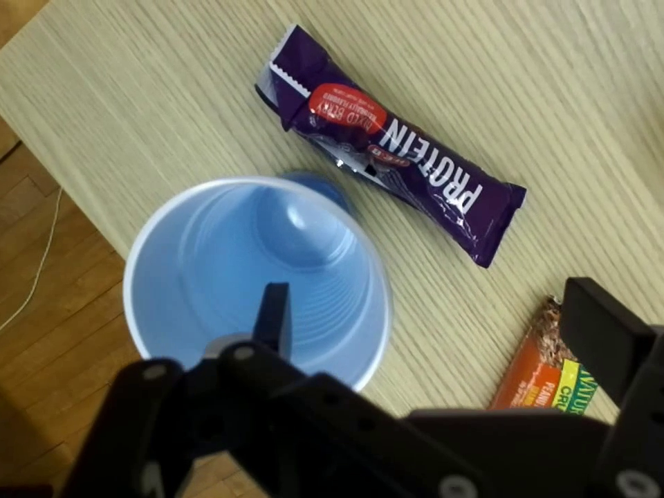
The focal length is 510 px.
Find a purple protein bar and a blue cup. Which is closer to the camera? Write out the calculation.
Purple protein bar: pixel (396, 152), depth ≈ 23.5 cm
Blue cup: pixel (327, 277), depth ≈ 28.1 cm
Depths: 23.5 < 28.1
Closer to the camera: purple protein bar
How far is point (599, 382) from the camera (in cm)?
13.8
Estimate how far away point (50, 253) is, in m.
1.167
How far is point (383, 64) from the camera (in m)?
0.261
